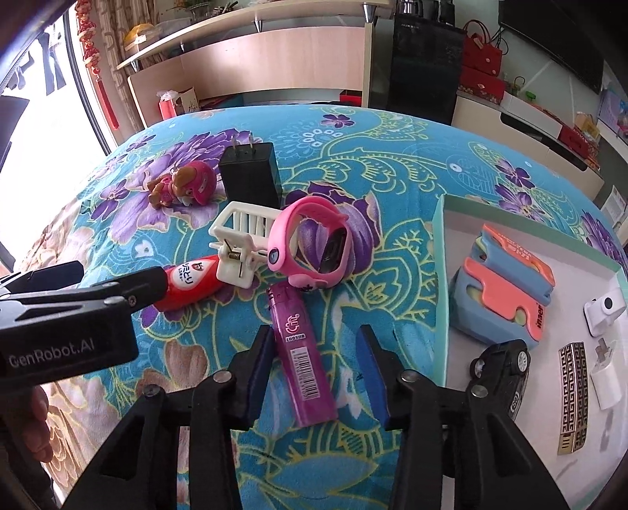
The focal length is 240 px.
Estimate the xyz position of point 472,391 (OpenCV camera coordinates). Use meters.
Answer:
(0.055, 0.042, 0.062)

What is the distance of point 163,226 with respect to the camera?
0.604 feet

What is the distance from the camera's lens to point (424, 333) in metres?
0.124

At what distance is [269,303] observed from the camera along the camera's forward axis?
13.9 centimetres

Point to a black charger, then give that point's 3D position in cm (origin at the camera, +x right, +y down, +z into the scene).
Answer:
[249, 177], at (-4.5, -6.6, 15.8)

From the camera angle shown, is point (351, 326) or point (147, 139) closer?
point (351, 326)

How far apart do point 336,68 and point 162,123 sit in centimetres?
106.8

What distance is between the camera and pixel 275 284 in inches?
5.39

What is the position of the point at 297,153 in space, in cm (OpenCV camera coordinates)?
(-1.6, -12.0, 22.8)

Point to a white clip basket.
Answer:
[243, 232]

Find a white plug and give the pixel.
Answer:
(607,381)

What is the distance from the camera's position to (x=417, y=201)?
0.609 ft

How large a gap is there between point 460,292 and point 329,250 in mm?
83

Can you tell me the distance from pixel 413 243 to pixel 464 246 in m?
0.042

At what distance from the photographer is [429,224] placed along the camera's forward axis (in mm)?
172

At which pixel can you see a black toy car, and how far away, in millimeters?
(506, 373), 76 millimeters

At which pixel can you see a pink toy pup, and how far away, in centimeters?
(183, 186), 17.5 centimeters

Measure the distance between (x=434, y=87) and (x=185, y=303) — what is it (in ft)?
4.112

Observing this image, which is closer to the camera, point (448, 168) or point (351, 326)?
point (351, 326)

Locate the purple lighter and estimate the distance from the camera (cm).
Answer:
(302, 353), 11.3 cm

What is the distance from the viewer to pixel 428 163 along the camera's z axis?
215mm

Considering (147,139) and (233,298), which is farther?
(147,139)

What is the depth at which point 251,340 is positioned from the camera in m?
0.127
